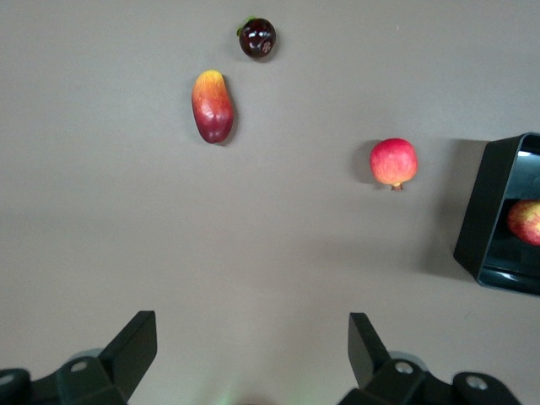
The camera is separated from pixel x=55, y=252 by 668 mm.
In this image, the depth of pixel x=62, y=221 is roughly 655 mm.
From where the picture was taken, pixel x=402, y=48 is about 554 mm away.
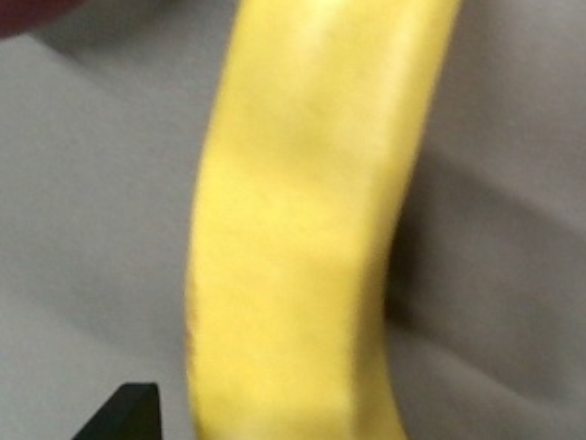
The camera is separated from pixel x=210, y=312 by 139 mm.
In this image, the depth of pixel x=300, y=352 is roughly 135 mm.
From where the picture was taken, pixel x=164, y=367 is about 194 mm away.
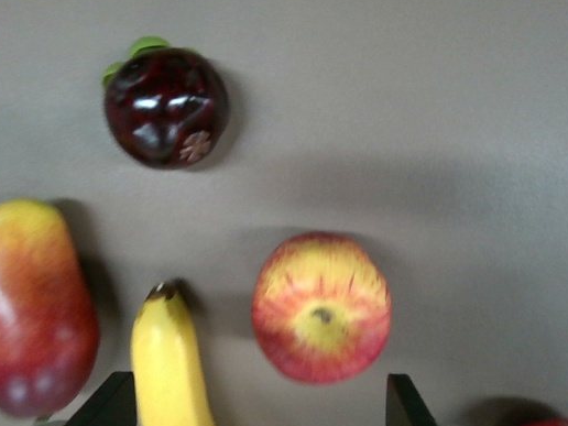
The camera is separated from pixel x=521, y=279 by 255 mm.
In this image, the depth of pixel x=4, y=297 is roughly 208 mm.
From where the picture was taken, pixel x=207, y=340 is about 266 mm away.
